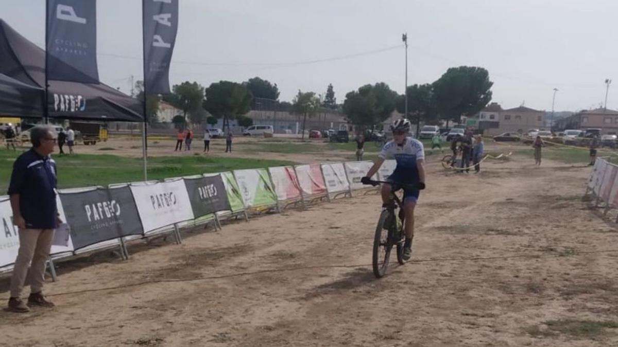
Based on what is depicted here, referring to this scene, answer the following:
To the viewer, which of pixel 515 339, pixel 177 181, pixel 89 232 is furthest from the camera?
pixel 177 181

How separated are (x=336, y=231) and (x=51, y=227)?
265 inches

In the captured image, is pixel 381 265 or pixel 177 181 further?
pixel 177 181

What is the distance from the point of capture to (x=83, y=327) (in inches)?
259

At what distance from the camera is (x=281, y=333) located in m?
6.38

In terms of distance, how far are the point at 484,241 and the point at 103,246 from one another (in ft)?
19.5

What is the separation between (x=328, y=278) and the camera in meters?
8.77

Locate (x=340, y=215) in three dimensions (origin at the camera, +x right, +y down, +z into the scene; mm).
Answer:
(684, 915, 15992)

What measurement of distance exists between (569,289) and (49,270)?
6.13 m

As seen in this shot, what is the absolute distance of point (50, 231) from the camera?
7297mm

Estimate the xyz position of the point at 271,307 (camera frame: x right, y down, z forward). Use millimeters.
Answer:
(-375, 1349, 7312)

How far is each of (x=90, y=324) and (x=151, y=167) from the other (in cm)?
2407

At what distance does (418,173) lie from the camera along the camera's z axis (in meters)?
9.05

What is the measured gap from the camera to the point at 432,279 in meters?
8.64

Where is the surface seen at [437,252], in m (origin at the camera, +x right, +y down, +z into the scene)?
(1.89, 1.16, 10.73)

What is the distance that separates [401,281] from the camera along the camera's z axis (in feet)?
27.9

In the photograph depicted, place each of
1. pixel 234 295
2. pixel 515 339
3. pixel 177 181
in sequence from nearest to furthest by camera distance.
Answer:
1. pixel 515 339
2. pixel 234 295
3. pixel 177 181

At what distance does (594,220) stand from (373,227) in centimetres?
449

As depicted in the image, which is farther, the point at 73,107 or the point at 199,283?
the point at 73,107

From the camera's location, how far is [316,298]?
7.68 metres

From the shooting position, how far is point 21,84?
32.4 feet

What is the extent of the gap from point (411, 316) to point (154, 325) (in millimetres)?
2403
